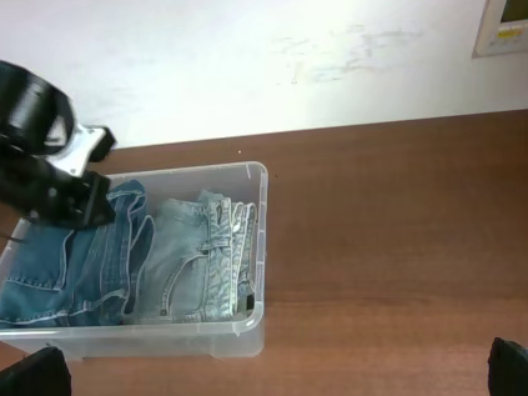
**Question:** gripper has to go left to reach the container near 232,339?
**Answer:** Yes.

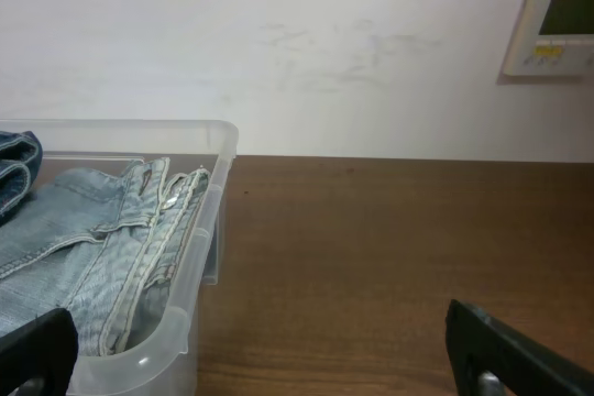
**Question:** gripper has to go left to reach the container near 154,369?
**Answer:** Yes.

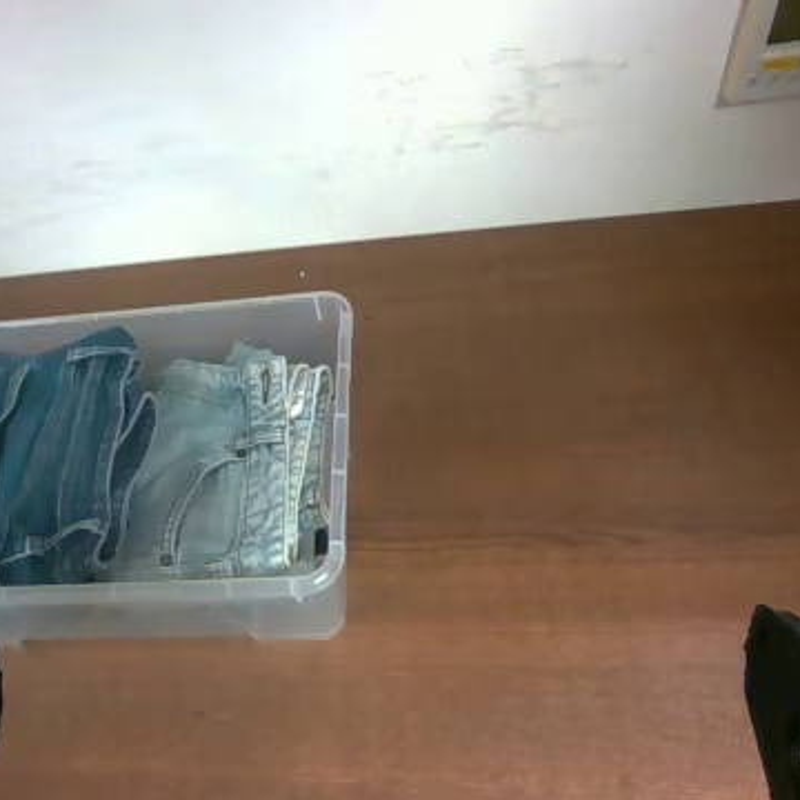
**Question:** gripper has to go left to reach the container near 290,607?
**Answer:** Yes.

